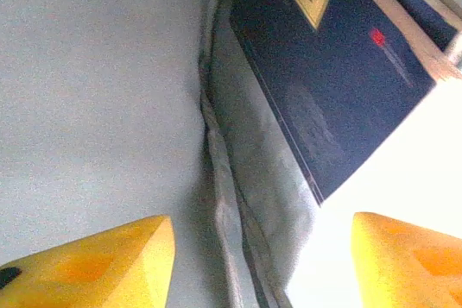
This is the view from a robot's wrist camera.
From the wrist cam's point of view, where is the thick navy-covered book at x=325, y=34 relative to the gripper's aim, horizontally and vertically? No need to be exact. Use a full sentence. For a straight-on approach to the thick navy-covered book at x=325, y=34, shift the end effector 0.04 m right and 0.02 m up.
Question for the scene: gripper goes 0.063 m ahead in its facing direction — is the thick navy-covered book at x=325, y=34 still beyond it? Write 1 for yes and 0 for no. 1
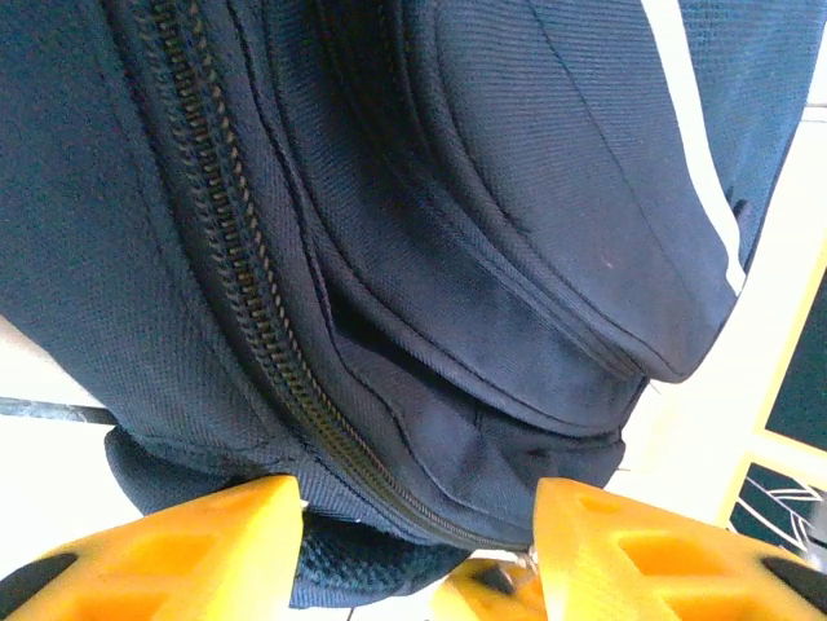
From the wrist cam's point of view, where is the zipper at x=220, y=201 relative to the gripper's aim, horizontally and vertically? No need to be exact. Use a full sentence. For a straight-on approach to the zipper at x=220, y=201, shift the end effector 0.03 m left and 0.05 m up.
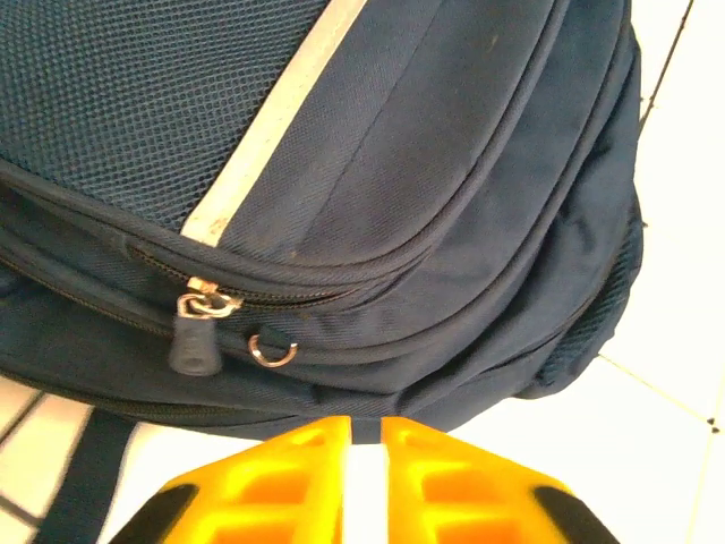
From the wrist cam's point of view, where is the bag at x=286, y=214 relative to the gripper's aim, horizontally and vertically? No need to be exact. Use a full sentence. For a straight-on approach to the bag at x=286, y=214, shift the end effector 0.02 m left and 0.04 m up.
